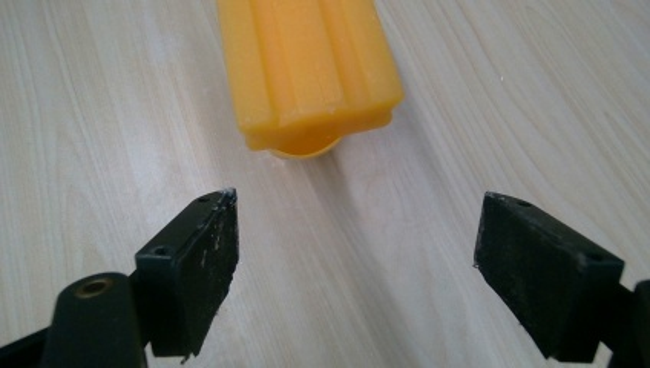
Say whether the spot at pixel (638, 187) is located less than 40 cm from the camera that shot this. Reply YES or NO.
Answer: YES.
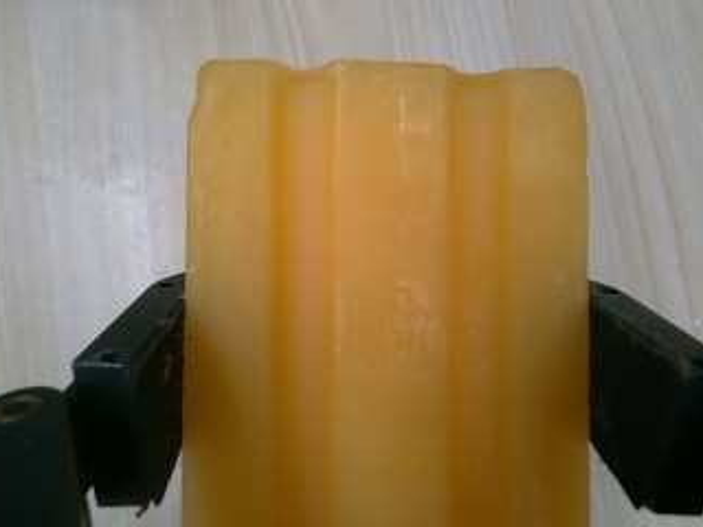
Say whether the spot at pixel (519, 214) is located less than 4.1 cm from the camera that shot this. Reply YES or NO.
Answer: NO.
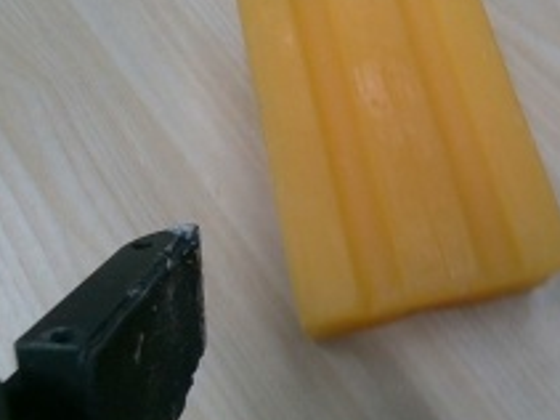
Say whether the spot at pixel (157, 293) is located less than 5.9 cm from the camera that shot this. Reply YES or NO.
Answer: NO.
